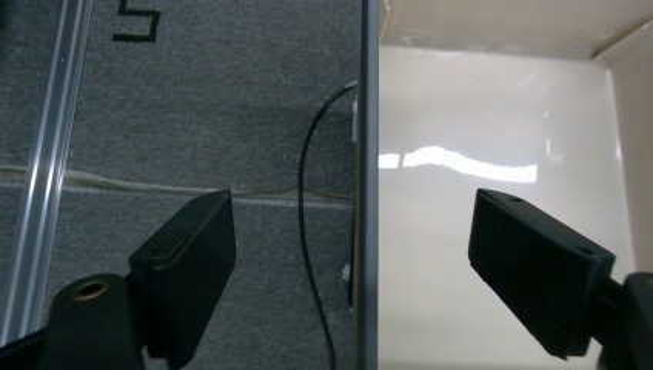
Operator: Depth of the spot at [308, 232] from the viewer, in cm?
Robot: Roughly 84.6 cm from the viewpoint.
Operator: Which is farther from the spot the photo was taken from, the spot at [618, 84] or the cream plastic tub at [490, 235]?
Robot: The spot at [618, 84] is the more distant one.
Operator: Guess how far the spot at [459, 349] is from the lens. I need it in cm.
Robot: Close to 20.3 cm.
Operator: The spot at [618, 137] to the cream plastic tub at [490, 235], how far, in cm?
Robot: Somewhere around 20.1 cm.
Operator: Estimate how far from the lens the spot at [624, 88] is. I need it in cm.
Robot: Maybe 21.8 cm.
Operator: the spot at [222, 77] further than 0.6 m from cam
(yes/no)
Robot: yes
